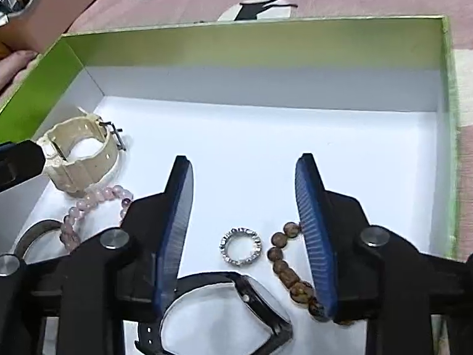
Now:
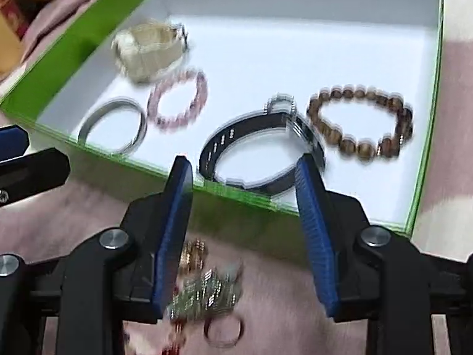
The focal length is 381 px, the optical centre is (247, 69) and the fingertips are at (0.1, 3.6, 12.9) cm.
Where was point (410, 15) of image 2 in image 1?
[405, 100]
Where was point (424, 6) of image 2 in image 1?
[422, 88]
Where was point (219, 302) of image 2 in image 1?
out of view
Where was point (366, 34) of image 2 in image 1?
[345, 125]
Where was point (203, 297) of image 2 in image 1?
out of view
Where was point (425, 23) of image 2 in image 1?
[424, 109]
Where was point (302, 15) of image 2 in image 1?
[262, 99]
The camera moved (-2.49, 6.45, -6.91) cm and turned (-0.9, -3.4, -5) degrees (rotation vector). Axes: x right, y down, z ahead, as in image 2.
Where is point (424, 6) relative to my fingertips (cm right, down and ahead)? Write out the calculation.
Match in image 1: (422, 88)
Lens distortion: too large to triangulate
Depth by eye ≈ 26.4 cm
Right of the camera ≈ 13.4 cm
Down from the camera ≈ -4.8 cm
Offset = (right, down, depth) - fingertips = (13.4, -4.8, 26.4) - (0.1, 3.6, 12.9) = (13.3, -8.4, 13.5) cm
Between the fingers? no
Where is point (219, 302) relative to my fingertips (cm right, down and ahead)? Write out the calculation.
Match in image 1: out of view, so can't triangulate
Depth by eye ≈ 16.4 cm
Right of the camera ≈ -1.4 cm
Down from the camera ≈ 11.6 cm
Offset = (right, down, depth) - fingertips = (-1.4, 11.6, 16.4) - (0.1, 3.6, 12.9) = (-1.5, 8.0, 3.5) cm
Between the fingers? no
